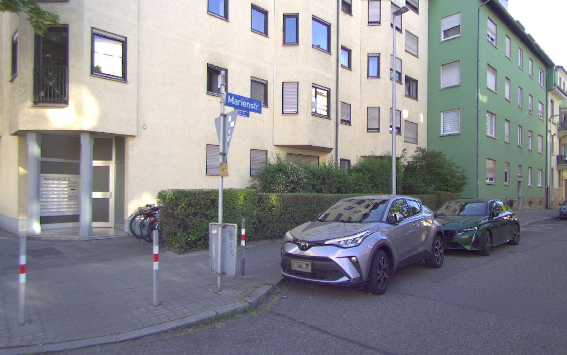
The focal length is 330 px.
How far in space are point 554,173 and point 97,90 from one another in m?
45.4

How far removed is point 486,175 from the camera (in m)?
23.0

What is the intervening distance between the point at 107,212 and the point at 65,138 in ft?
8.88

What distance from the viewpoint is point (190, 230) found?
767cm

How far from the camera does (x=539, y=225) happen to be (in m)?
15.6

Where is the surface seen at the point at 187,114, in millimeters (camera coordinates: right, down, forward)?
(-3236, -2010, 11180)

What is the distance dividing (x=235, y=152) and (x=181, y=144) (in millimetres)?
2174

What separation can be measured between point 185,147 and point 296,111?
4.86 meters

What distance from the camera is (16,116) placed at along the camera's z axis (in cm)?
879

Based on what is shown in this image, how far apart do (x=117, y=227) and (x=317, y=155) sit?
30.1ft

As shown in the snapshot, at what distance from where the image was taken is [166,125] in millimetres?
10654

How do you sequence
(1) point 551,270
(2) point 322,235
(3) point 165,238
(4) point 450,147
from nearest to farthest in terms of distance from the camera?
(2) point 322,235 < (1) point 551,270 < (3) point 165,238 < (4) point 450,147

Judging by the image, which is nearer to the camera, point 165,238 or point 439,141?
point 165,238

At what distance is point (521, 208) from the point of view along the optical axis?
2549 cm

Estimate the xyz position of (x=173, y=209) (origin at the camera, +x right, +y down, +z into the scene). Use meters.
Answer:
(-2.51, 0.70, 7.50)

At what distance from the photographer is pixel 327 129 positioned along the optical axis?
1455cm

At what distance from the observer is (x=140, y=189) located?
10.1 metres

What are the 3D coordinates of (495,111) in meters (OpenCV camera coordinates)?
(14.52, -4.33, 23.52)

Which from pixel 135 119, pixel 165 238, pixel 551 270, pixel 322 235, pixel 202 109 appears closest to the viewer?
pixel 322 235

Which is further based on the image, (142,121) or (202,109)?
(202,109)

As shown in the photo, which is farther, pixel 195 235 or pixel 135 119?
pixel 135 119

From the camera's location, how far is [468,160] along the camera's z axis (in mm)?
20957

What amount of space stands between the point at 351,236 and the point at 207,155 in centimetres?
773
